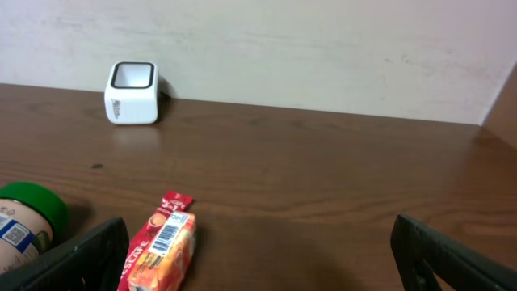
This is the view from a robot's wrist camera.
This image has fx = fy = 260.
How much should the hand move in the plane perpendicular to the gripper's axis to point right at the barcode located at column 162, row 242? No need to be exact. Move 8 cm left and 9 cm down to align with the barcode located at column 162, row 242.
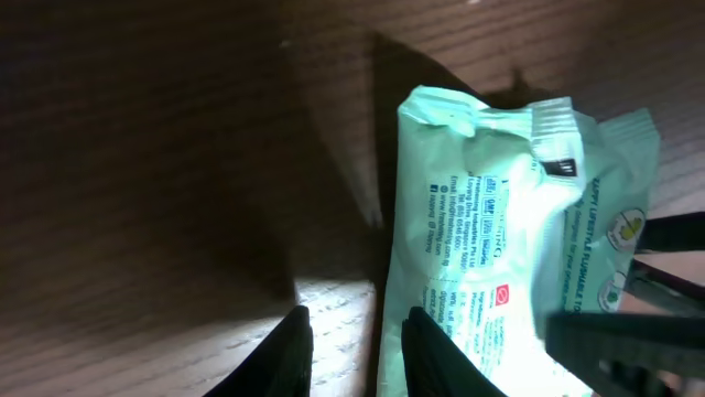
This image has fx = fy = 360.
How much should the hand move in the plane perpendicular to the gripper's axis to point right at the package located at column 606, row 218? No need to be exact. Move 7 cm right and 3 cm up to align with the package located at column 606, row 218.
